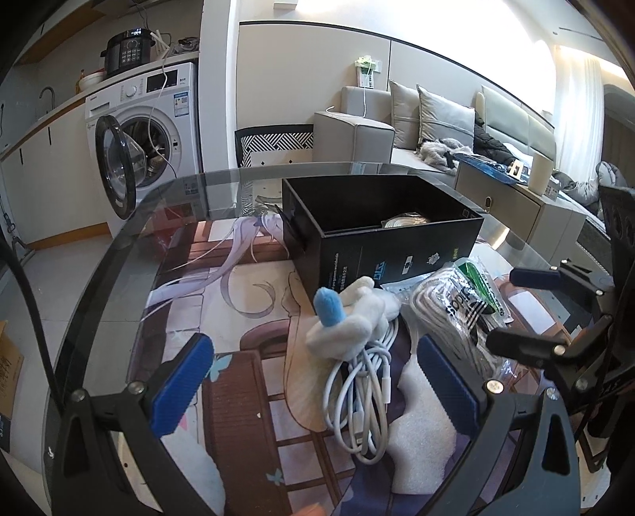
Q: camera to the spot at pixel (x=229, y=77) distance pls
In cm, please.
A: Around 88.7 cm
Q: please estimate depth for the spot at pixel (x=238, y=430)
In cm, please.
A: Around 11.7 cm
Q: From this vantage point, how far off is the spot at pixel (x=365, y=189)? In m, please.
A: Around 0.273 m
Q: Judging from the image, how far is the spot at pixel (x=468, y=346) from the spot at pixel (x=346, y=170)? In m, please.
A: Around 0.527 m
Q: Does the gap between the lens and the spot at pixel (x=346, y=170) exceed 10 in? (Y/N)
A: Y
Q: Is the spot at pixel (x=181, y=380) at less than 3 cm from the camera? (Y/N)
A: N
